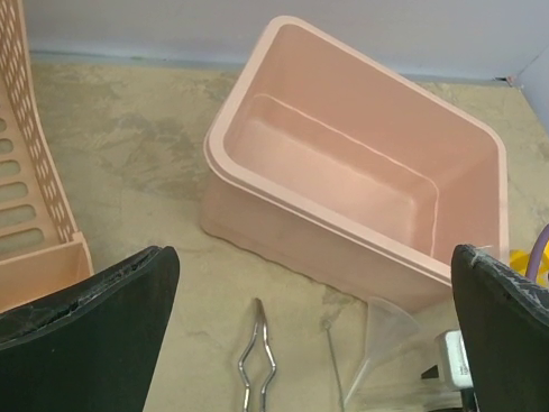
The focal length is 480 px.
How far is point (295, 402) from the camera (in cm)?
43.6
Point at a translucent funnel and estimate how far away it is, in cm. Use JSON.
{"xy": [391, 322], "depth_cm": 52.5}
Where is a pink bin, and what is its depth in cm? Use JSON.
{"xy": [358, 181], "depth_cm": 60.5}
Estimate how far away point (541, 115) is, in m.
0.924
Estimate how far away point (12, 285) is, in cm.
34.4
